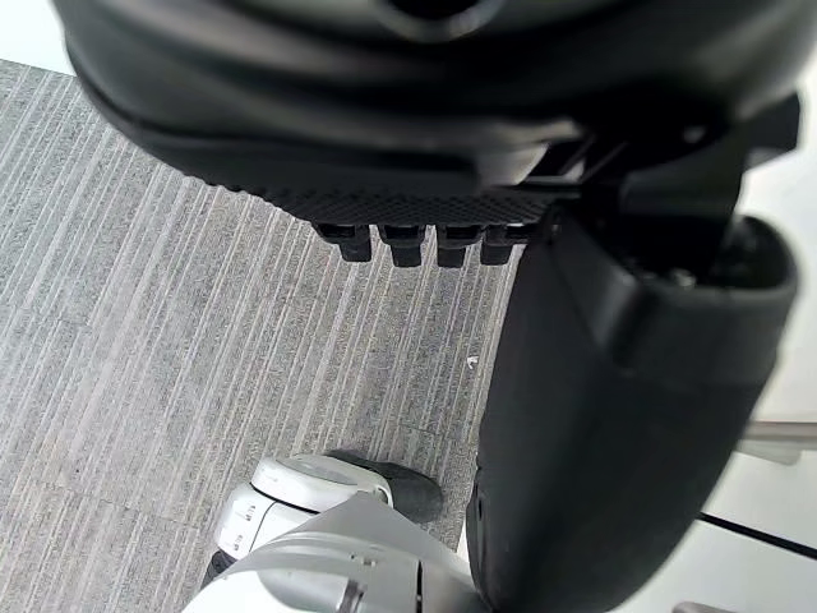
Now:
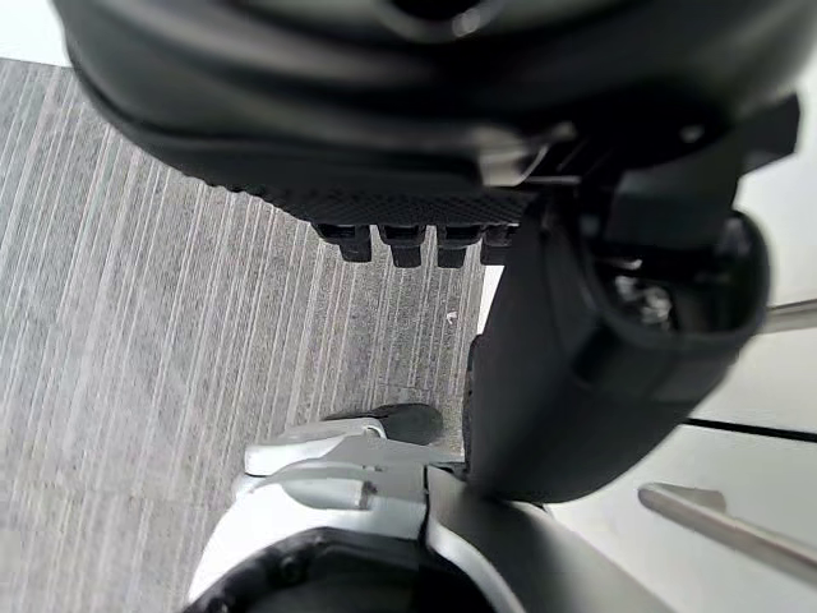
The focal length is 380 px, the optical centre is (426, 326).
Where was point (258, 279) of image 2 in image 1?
[285, 304]
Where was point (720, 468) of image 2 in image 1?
[763, 580]
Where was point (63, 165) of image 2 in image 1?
[119, 178]
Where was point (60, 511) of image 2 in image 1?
[55, 513]
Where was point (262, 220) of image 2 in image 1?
[297, 248]
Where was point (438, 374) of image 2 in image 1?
[452, 419]
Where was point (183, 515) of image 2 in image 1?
[174, 535]
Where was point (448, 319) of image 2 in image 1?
[468, 364]
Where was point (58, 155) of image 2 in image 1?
[116, 169]
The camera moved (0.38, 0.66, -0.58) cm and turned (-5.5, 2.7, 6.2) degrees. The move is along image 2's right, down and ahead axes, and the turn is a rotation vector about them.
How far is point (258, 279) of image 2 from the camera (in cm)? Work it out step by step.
Match in image 1: (285, 304)
Lens distortion: small
With the camera's turn undone = (285, 304) rotated by (5.5, -2.7, -6.2) degrees = (259, 283)
Disparity in y = 283 - 279 = 4 px, too small to triangulate
Estimated depth: about 61.1 cm
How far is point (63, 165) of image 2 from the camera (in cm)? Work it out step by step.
Match in image 1: (119, 178)
Lens distortion: small
With the camera's turn undone = (119, 178) rotated by (5.5, -2.7, -6.2) degrees = (57, 165)
Disparity in x = 57 - 63 = -6 px, too small to triangulate
Estimated depth: about 59.8 cm
